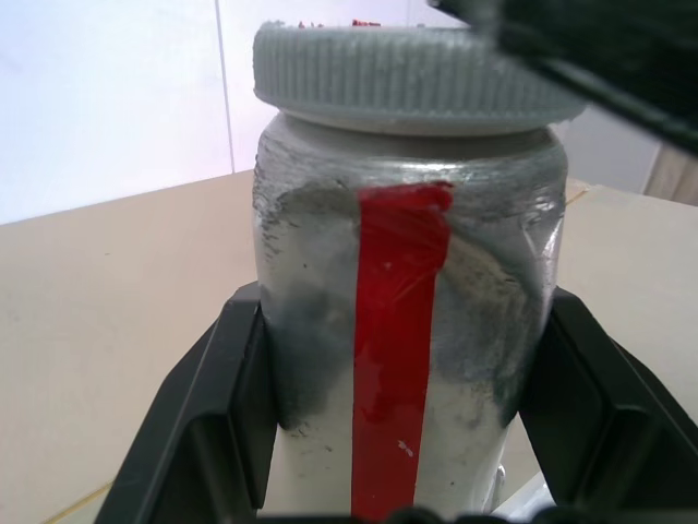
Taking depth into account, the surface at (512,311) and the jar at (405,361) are 17mm apart.
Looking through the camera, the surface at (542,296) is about 65mm away.
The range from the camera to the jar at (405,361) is 63mm.
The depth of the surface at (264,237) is 65mm.
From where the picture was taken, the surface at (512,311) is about 62mm away.
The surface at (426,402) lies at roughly 67mm from the camera.
